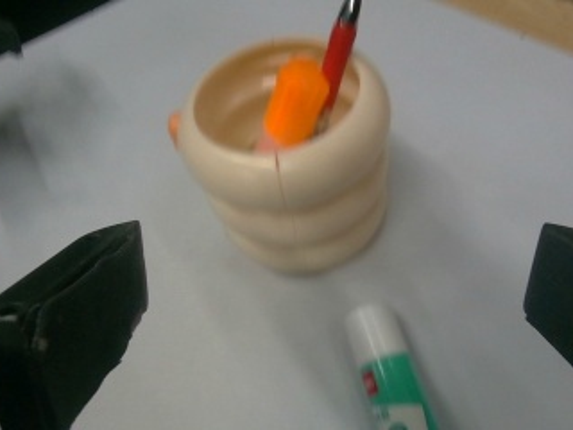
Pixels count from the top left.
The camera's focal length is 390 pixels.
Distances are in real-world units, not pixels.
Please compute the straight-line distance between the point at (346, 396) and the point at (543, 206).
Roughly 6.3 inches.
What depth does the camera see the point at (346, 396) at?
7.6 inches or so.
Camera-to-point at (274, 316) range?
8.8 inches or so.
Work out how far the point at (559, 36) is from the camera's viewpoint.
It's 13.0 inches away.
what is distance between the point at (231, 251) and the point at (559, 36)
I'd say 13.2 inches.
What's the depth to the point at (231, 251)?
Estimated at 9.9 inches.
